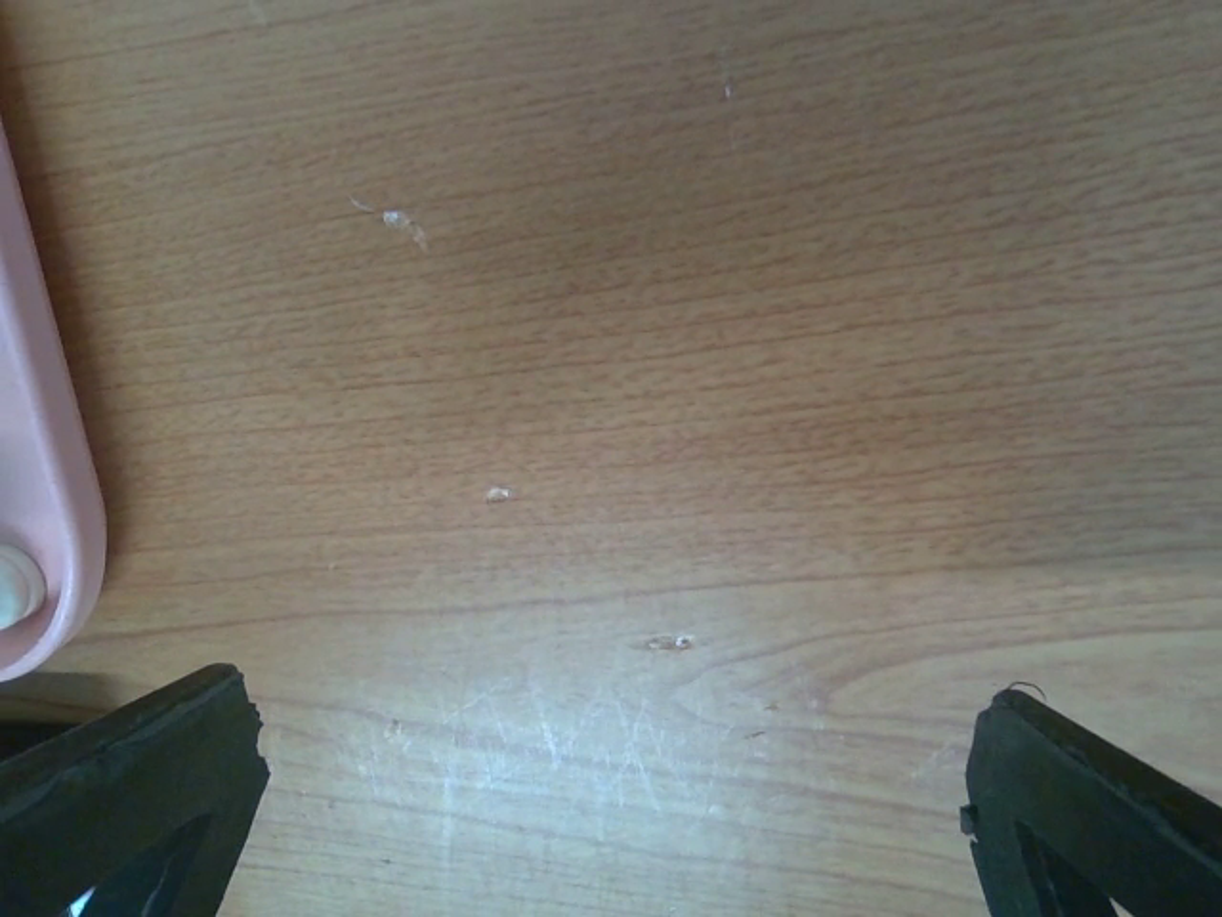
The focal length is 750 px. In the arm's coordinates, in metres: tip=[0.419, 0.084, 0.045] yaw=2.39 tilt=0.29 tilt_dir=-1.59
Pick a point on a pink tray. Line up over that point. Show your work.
Pink tray: pixel (48, 419)
Spot straight below the gripper: (660, 612)
Offset right in the image ≈ -0.105 m
Offset up in the image ≈ 0.032 m
Image right, in the arm's axes = (cos(yaw), sin(yaw)) = (cos(2.39), sin(2.39)) = (-0.731, 0.683)
Image up, in the arm's axes = (-sin(yaw), cos(yaw)) = (-0.683, -0.731)
Move = offset right × image right + offset up × image up = -0.105 × (-0.731, 0.683) + 0.032 × (-0.683, -0.731) = (0.055, -0.095) m
Target = tip + move = (0.419, 0.084) + (0.055, -0.095) = (0.474, -0.011) m
Length of the move = √(0.055² + (-0.095)²) = 0.110 m
Lined up before the move (within 0.02 m)? 0.110 ≥ 0.02, so no
